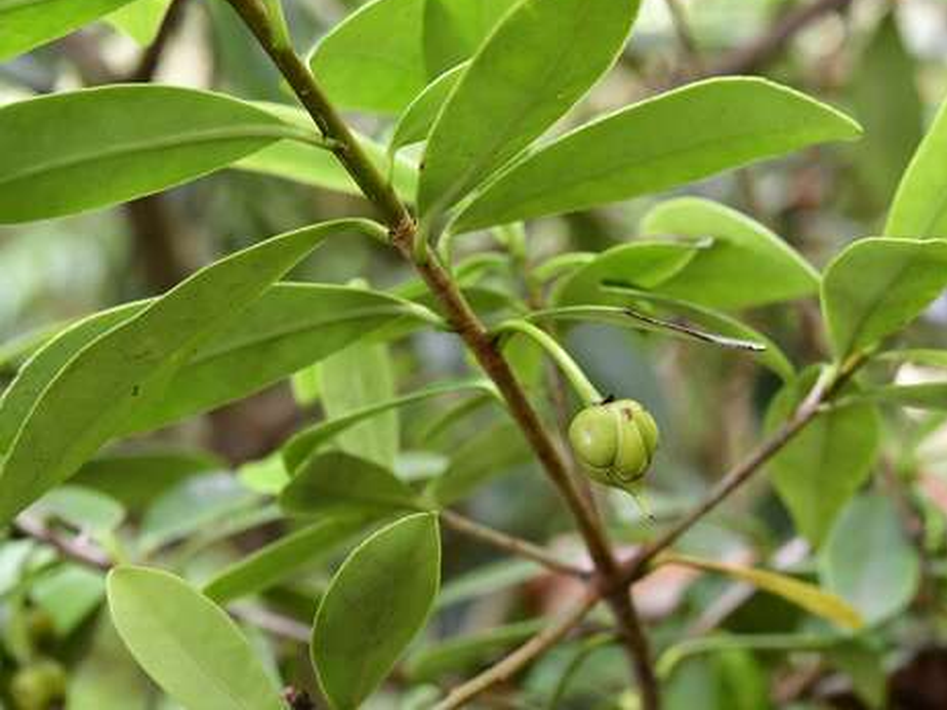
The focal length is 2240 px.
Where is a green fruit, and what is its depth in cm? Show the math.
Location: (615, 442)
Endpoints: (589, 407), (640, 481)
Size in pixels = sqrt((640 - 589)^2 + (481 - 407)^2) = 90 px
True size: about 1.5 cm
Distance from the camera = focal length * true size / size in pixels = 2240 * 1.5 / 90 = 37.3 cm
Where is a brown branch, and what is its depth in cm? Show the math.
Location: (511, 544)
Endpoints: (439, 514), (589, 575)
Size in pixels = sqrt((589 - 439)^2 + (575 - 514)^2) = 162 px
True size: about 3.4 cm
Distance from the camera = focal length * true size / size in pixels = 2240 * 3.4 / 162 = 47.0 cm
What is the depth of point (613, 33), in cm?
35.5
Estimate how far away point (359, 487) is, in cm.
45.0
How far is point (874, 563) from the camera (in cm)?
57.4
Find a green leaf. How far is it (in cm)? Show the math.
Location: (659, 148)
Endpoints: (421, 202), (843, 115)
Size in pixels = sqrt((843 - 421)^2 + (202 - 115)^2) = 431 px
True size: about 7.4 cm
Distance from the camera = focal length * true size / size in pixels = 2240 * 7.4 / 431 = 38.5 cm
